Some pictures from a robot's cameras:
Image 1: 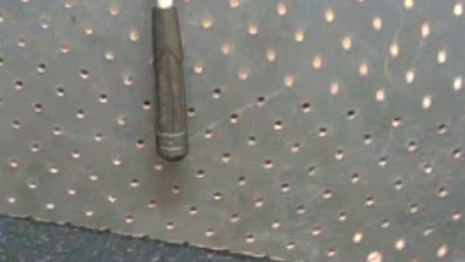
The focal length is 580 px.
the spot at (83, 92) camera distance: 333mm.
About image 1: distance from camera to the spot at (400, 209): 376mm.
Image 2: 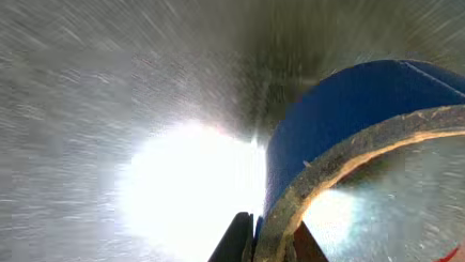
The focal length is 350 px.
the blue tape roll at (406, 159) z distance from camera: 167mm.
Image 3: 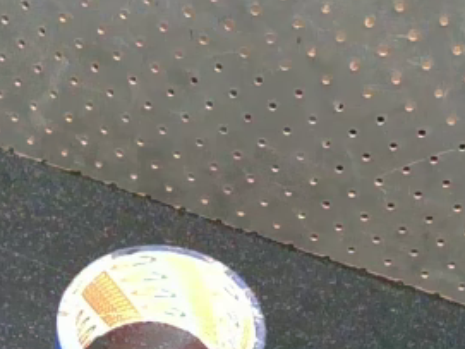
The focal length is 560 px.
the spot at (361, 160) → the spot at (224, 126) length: 89mm.
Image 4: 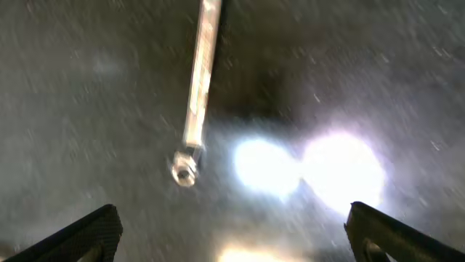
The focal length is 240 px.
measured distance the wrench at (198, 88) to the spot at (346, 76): 111mm.
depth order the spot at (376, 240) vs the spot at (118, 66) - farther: The spot at (118, 66).
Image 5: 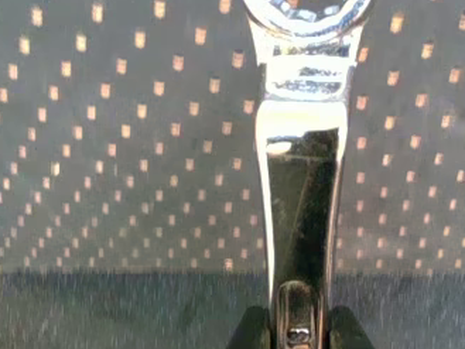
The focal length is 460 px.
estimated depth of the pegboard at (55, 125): 238mm.
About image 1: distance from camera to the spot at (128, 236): 369mm.
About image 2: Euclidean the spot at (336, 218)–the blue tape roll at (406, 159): 46mm.
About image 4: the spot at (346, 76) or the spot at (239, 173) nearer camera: The spot at (346, 76).
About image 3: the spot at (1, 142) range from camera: 405mm.
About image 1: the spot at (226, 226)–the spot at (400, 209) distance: 103mm.
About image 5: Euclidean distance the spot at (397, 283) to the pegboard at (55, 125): 231mm.
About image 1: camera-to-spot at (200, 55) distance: 331mm.
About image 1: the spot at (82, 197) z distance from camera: 357mm.
